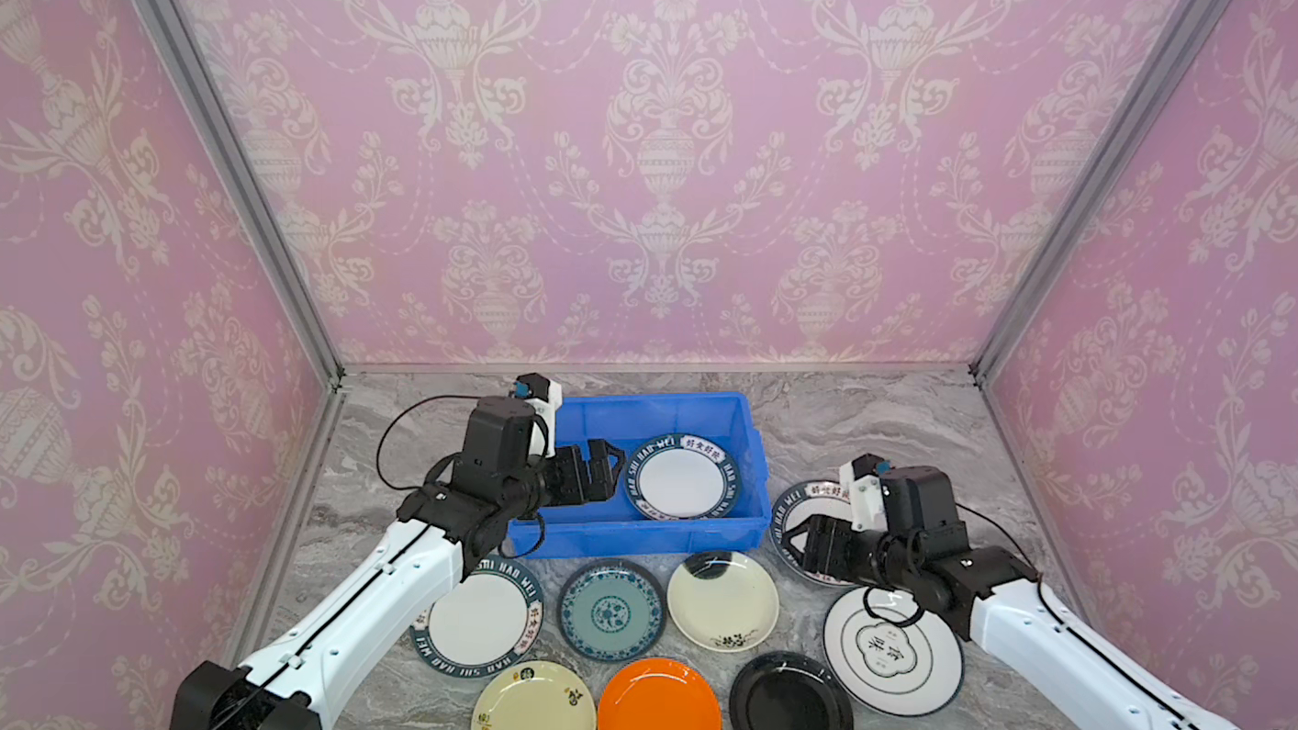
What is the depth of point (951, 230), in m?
1.054
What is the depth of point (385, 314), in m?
1.196
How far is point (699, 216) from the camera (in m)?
1.033
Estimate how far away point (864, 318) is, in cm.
118.6
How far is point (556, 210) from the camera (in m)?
1.024
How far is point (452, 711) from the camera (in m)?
0.861
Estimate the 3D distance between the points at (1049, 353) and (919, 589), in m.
0.693
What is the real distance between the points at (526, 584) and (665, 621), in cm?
20.2
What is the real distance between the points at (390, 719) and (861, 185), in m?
0.967
